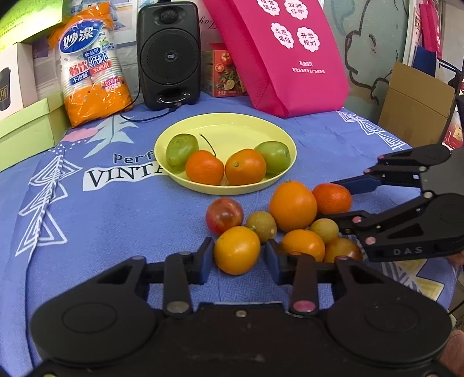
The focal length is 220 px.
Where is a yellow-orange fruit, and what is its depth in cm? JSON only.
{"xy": [237, 250], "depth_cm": 13.7}
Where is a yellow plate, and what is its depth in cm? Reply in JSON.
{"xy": [232, 125], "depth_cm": 34.1}
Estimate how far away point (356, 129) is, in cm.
39.7
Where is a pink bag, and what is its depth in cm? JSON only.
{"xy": [284, 52], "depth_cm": 37.5}
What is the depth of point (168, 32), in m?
0.309
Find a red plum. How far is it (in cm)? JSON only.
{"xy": [224, 215], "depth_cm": 16.6}
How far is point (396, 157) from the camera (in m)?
0.177
